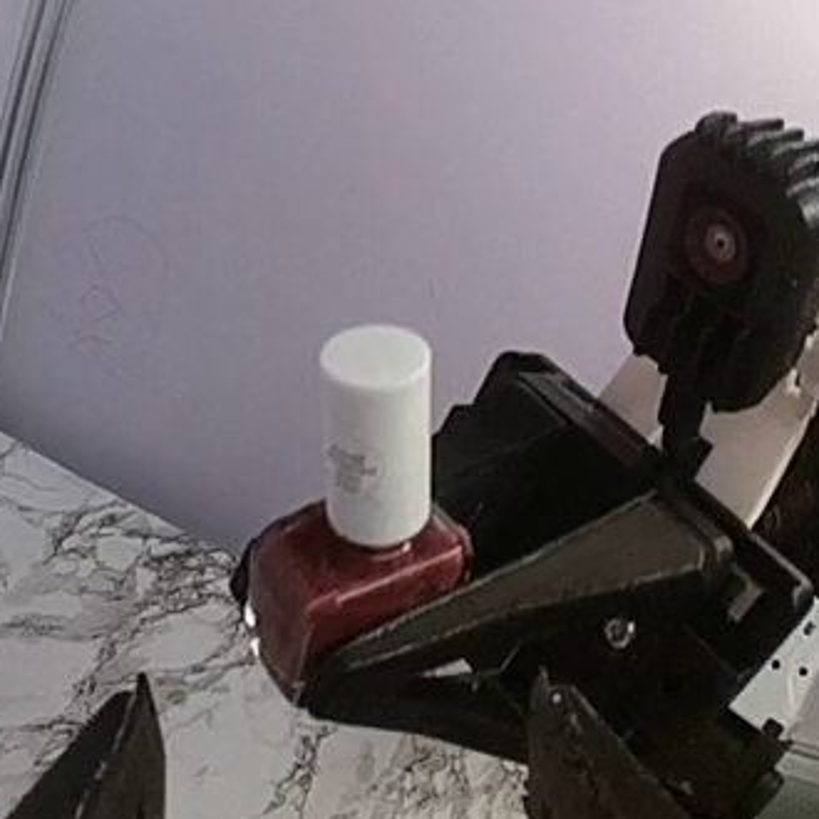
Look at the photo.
The real-world distance between the nail-polish bottle at (x=366, y=552) and the white cap at (x=378, y=366) is approximately 3.4 cm.
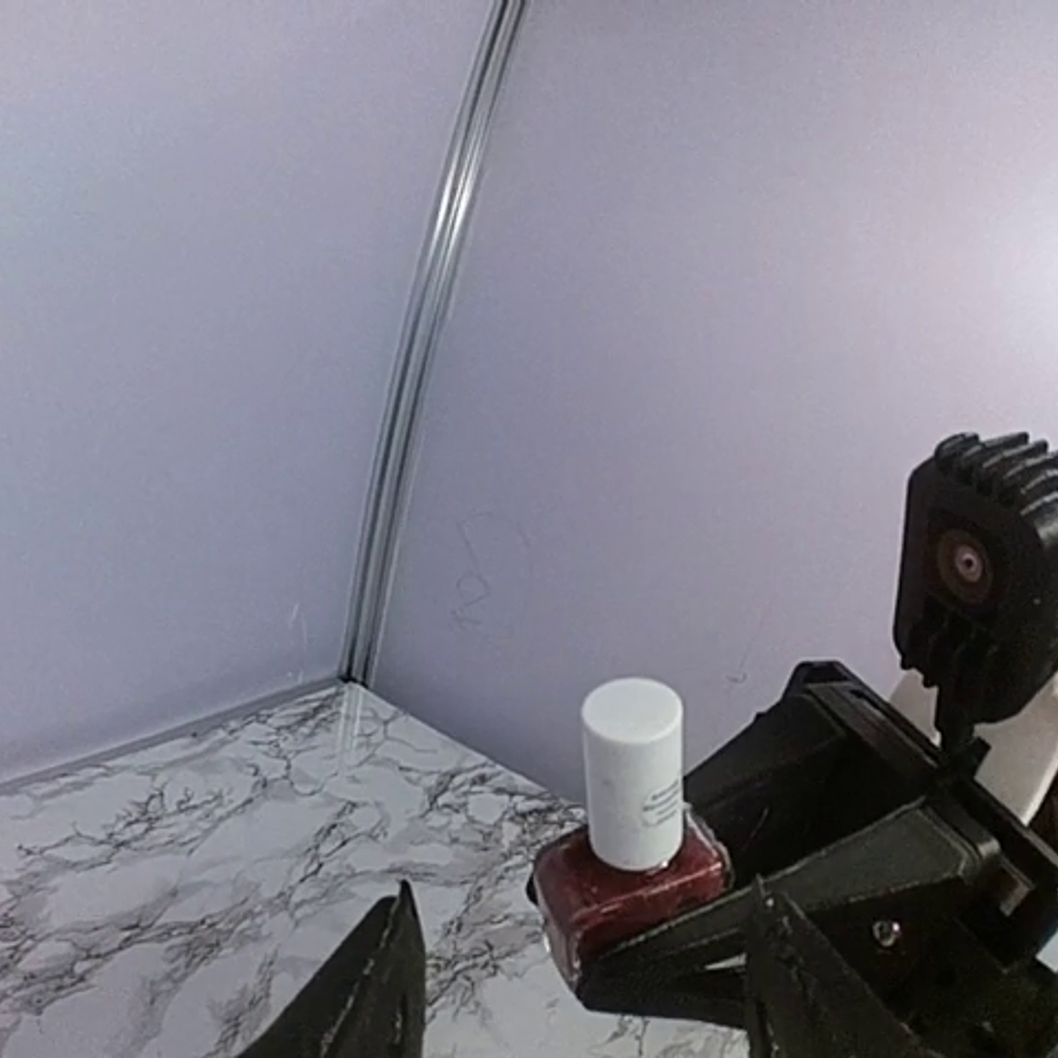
The real-world distance between the white cap at (x=633, y=717) and the bottle at (x=642, y=860) is approximately 2.9 cm.
